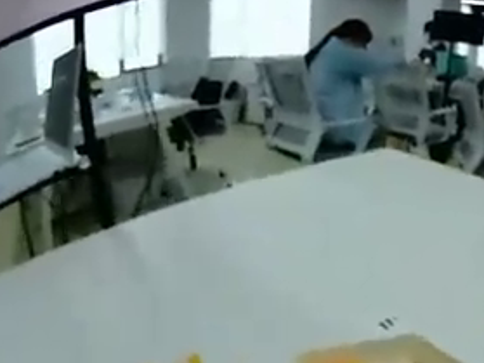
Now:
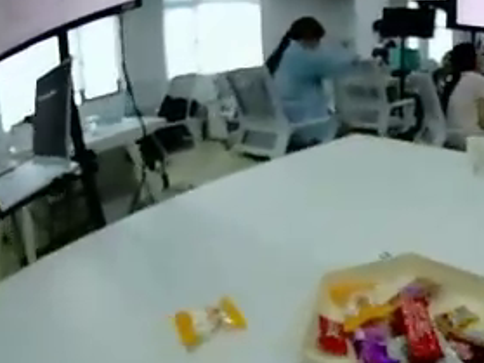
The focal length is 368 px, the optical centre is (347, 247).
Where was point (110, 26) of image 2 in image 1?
[154, 0]
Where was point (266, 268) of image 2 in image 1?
[250, 319]
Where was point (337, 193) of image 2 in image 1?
[350, 226]
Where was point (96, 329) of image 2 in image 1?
[66, 361]
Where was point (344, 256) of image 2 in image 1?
[339, 316]
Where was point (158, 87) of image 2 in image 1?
[198, 66]
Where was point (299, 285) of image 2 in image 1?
[281, 349]
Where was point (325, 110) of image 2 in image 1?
[362, 110]
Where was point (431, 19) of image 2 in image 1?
[482, 26]
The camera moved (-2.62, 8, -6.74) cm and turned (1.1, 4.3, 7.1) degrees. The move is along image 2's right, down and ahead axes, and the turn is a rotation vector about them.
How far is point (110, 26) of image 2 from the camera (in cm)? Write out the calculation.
Same point in image 1: (154, 0)
Lens distortion: too large to triangulate
Estimated depth ≈ 325.4 cm
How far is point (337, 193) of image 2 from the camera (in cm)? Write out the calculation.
Same point in image 1: (350, 226)
Lens distortion: small
Corrected for the turn = (350, 226) rotated by (-1.1, -4.3, -7.1) degrees = (320, 235)
Disparity in y = 235 - 193 = 42 px
Pixels from centre = 235 - 247 = -12 px
Depth = (focal length × move down - pixels from centre × move ahead) / disparity = (368 × 8 - (-12) × (-6.74)) / 42 = (2944 - 80.88) / 42 = 2863.12 / 42 = 68.2 cm
